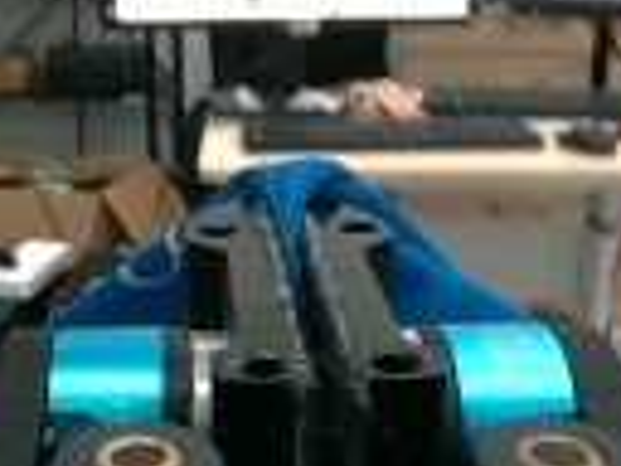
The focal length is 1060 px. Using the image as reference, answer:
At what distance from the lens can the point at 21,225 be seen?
2.706 meters

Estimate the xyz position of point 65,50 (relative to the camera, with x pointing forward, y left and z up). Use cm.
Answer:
(326.7, 77.8, 57.5)

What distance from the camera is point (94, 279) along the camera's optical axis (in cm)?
188.5

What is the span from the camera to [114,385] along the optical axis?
8.3 centimetres

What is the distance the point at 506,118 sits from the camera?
170.9 centimetres

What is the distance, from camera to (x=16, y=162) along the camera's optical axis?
304.8cm

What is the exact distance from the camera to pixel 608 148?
1556 mm

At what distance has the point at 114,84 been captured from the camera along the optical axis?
3.200m

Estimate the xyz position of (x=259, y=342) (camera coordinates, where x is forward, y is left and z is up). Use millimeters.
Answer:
(86, 4, -9)

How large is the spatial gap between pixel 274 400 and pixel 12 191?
8.937 ft

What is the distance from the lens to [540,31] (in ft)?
8.292

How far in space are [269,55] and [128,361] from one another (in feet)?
5.900

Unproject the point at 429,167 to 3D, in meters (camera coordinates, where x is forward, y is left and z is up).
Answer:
(1.487, -0.157, 0.090)

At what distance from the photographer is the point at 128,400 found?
82 mm

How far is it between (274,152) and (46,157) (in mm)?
1844
